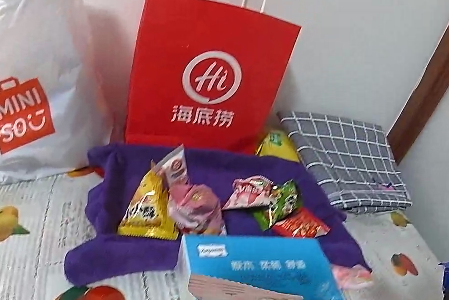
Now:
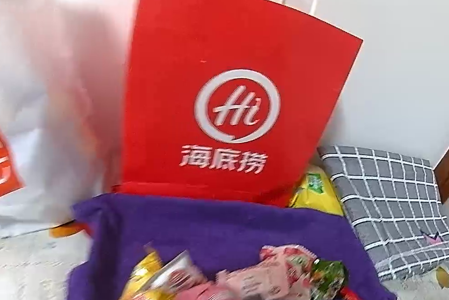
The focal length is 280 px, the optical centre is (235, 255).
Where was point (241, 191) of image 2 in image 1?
[216, 141]
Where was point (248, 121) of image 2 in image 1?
[219, 87]
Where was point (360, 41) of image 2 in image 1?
[299, 28]
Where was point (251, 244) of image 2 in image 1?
[227, 181]
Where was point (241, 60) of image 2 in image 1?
[214, 45]
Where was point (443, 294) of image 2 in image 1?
[398, 230]
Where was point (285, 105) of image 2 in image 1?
[245, 75]
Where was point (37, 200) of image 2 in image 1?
[64, 144]
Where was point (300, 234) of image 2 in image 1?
[264, 174]
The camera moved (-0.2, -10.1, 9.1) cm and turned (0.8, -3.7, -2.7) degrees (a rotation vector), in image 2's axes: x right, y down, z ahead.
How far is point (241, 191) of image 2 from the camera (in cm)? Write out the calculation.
Same point in image 1: (216, 141)
Lens distortion: too large to triangulate
Depth ≈ 34.2 cm
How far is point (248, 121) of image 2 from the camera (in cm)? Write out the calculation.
Same point in image 1: (219, 87)
Lens distortion: too large to triangulate
Depth ≈ 26.6 cm
